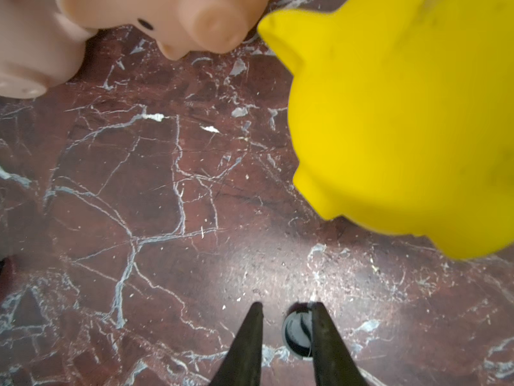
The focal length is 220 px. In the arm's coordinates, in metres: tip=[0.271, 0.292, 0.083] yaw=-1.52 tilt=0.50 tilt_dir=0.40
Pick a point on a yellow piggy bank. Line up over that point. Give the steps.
Yellow piggy bank: pixel (399, 63)
Spot straight below the gripper: (304, 261)
Gap right in the image ≈ 0.038 m
Gap up in the image ≈ 0.085 m
Image right, in the arm's axes = (cos(yaw), sin(yaw)) = (cos(-1.52), sin(-1.52)) = (0.051, -0.999)
Image up, in the arm's axes = (-sin(yaw), cos(yaw)) = (0.999, 0.051)
Move = gap right · image right + gap up · image up = 0.038 · (0.051, -0.999) + 0.085 · (0.999, 0.051) = (0.087, -0.034) m
Target = tip + move = (0.271, 0.292) + (0.087, -0.034) = (0.358, 0.258) m
Distance to move = √(0.087² + (-0.034)²) = 0.093 m
Lined up before the move (within 0.02 m)? 0.093 ≥ 0.02, so no
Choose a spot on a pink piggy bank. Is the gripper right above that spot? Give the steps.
Pink piggy bank: pixel (187, 26)
Spot straight below the gripper: (304, 261)
Gap right in the image ≈ -0.054 m
Gap up in the image ≈ 0.129 m
Image right, in the arm's axes = (cos(yaw), sin(yaw)) = (cos(-1.52), sin(-1.52)) = (0.051, -0.999)
Image up, in the arm's axes = (-sin(yaw), cos(yaw)) = (0.999, 0.051)
Move = gap right · image right + gap up · image up = -0.054 · (0.051, -0.999) + 0.129 · (0.999, 0.051) = (0.126, 0.061) m
Target = tip + move = (0.271, 0.292) + (0.126, 0.061) = (0.397, 0.353) m
Distance to move = √(0.126² + 0.061²) = 0.140 m
Lined up (within 0.02 m)? 0.140 ≥ 0.02, so no
